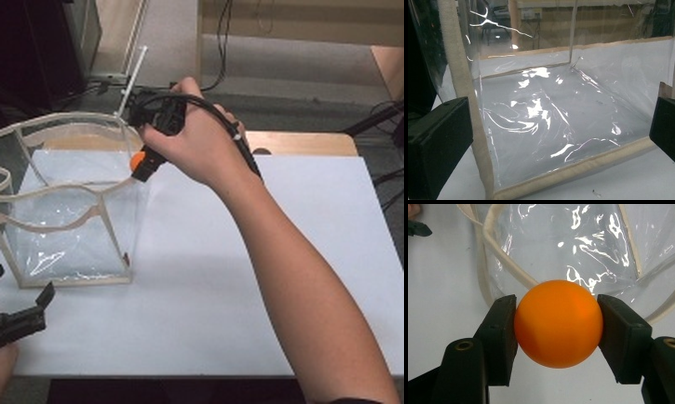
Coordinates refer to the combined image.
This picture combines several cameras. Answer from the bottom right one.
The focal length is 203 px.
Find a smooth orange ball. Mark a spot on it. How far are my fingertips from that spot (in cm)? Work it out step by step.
Where the fingertips would meet: at (558, 327), depth ~ 11.2 cm
Smooth orange ball: at (558, 324), depth ~ 8.7 cm
Forward = object depth - fingertip depth = 8.7 - 11.2 = -2.5 cm
Right of the fingertips ~ -0.2 cm
Down from the fingertips ~ -0.3 cm
Straight-line distance = sqrt(forward**2 + right**2 + down**2) = sqrt((-2.5)**2 + (-0.2)**2 + (-0.3)**2) = 2.5 cm
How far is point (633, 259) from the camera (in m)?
0.327
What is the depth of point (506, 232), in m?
0.343
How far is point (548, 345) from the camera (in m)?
0.089
